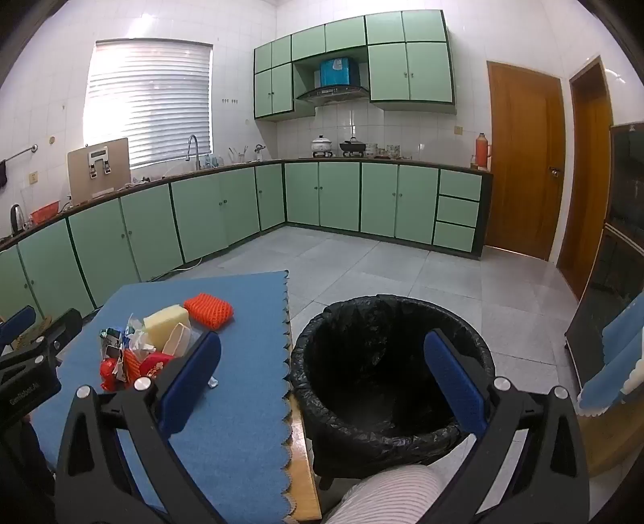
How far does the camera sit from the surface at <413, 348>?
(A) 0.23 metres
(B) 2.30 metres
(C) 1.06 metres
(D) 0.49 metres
D
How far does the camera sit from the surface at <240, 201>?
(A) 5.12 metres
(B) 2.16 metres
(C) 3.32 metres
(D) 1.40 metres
B
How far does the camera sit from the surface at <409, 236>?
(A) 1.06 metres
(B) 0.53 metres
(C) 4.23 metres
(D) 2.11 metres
D
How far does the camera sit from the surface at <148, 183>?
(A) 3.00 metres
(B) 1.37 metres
B
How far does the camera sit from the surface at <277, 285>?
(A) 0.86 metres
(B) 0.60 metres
B
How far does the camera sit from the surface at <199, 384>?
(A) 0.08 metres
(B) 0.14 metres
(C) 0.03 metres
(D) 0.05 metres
A
